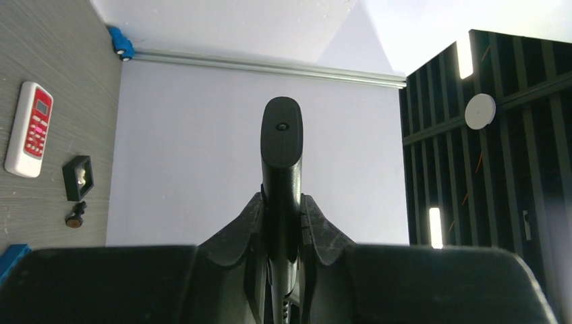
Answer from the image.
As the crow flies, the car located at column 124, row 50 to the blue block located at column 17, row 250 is 0.57 m.
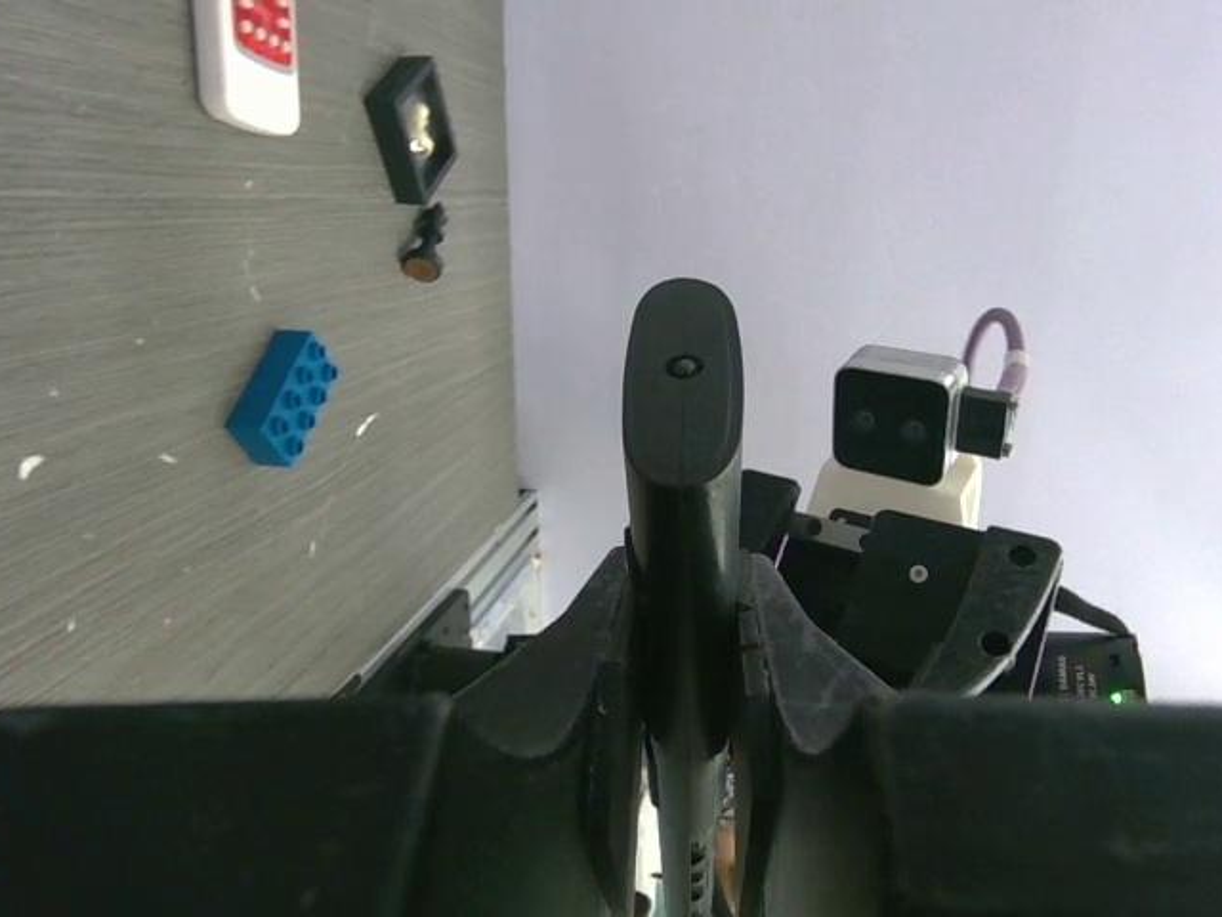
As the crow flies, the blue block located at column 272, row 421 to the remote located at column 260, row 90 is 0.15 m.
